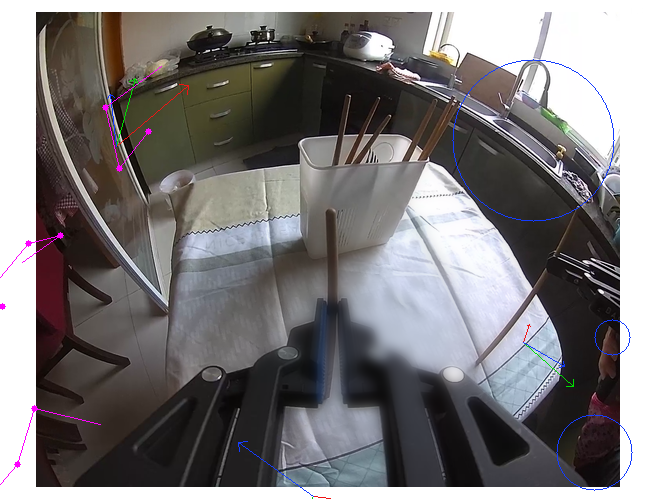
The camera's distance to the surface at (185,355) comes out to 23.4 cm.
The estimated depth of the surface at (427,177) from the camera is 50.2 cm.
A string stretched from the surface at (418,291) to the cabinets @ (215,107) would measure 159.1 cm.
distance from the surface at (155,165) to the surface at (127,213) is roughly 66.0 cm
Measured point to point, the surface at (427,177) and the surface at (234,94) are 140.7 cm apart.
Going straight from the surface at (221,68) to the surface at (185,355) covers 154.9 cm.
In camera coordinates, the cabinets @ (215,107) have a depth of 124.3 cm.
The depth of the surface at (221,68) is 105.8 cm.
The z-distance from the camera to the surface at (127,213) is 81.0 cm.
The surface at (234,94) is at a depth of 125.7 cm.
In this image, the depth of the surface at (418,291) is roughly 32.3 cm.
